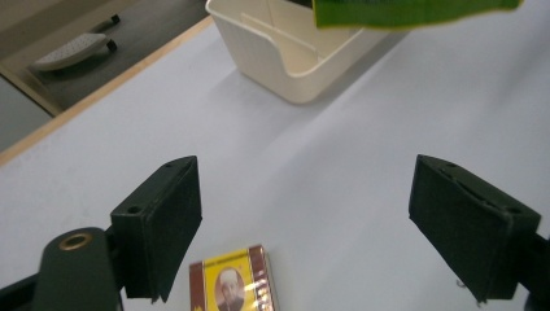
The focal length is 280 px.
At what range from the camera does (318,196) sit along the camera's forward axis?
9.98 inches

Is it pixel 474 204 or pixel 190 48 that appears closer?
pixel 474 204

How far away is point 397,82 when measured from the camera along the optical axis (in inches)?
12.30

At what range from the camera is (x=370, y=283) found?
0.680 feet

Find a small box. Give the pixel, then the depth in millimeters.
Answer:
(231,287), 201 millimeters

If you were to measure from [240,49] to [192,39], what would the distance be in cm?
17.5

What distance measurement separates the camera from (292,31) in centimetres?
36.0

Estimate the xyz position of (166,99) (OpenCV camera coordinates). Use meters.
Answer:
(-0.143, -0.075, 0.370)

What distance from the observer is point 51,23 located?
43.13 inches

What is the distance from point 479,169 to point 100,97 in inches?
19.38

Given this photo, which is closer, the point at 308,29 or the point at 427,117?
the point at 427,117

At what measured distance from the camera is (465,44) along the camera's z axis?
1.072 feet

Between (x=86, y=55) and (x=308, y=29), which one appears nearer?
(x=308, y=29)

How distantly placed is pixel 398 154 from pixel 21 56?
1.414 m

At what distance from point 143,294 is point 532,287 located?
0.293ft

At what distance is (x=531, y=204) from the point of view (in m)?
0.217

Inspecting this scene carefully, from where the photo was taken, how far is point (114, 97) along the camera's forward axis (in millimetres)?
393

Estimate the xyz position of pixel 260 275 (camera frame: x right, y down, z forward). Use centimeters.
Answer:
(-1.1, 8.6, 20.2)
